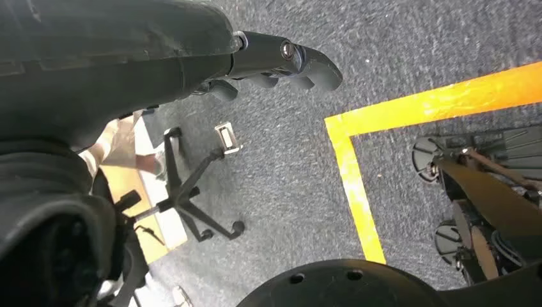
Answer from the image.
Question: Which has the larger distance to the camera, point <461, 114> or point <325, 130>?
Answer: point <325, 130>

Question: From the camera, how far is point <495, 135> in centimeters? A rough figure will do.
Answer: 40 centimeters

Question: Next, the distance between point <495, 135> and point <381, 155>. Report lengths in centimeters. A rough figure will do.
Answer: 17 centimeters

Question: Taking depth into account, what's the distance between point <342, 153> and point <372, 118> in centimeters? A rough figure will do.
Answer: 9 centimeters

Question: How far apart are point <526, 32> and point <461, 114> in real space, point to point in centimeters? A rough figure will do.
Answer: 12 centimeters

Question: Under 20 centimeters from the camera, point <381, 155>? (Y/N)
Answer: N

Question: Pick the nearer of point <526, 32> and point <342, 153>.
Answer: point <526, 32>

